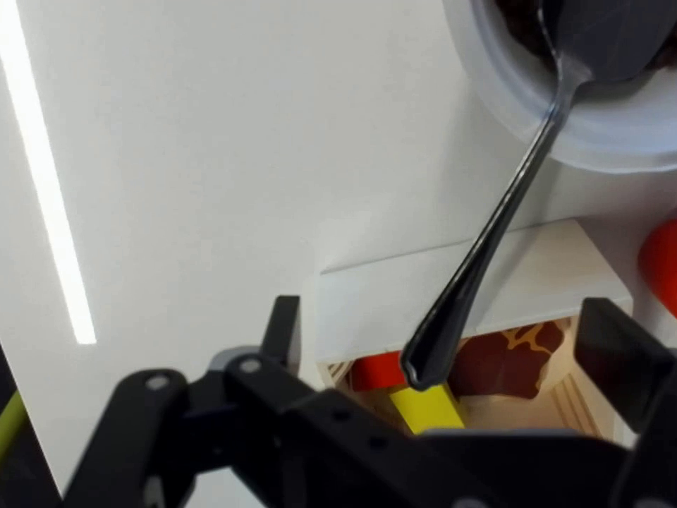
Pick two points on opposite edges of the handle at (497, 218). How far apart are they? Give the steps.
Actual size ≈ 12.4 cm
Endpoints: (413, 387), (570, 72)
Size in pixels = sqrt((570 - 413)^2 + (387 - 72)^2) = 352 px
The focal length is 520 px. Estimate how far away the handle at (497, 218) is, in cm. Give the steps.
Distance from the camera = focal length * actual size / size in pixels = 520 * 12.4 / 352 = 18.3 cm
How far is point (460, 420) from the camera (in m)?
0.304
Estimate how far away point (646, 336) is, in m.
0.131
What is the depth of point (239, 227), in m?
0.262
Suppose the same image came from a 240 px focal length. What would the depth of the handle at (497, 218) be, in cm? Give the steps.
Distance from the camera = focal length * actual size / size in pixels = 240 * 12.4 / 352 = 8.5 cm
